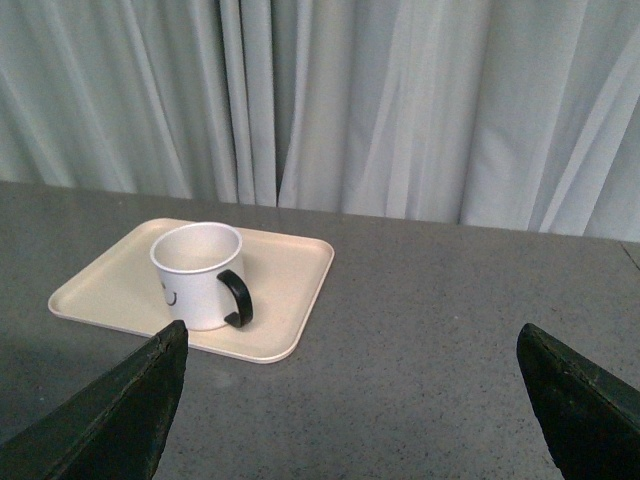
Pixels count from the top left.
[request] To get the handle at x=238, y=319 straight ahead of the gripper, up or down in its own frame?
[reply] Down.
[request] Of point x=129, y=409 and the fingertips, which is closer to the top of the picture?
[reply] The fingertips.
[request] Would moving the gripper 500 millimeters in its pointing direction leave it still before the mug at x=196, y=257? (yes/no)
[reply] No.
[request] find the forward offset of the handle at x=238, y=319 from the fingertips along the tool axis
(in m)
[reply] 0.256 meters.
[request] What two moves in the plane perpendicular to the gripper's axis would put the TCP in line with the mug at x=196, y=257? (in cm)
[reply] Left: 16.0 centimeters; down: 18.6 centimeters.
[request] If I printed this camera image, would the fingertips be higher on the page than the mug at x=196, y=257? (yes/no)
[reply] No.
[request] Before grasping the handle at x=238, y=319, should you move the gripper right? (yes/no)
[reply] No.
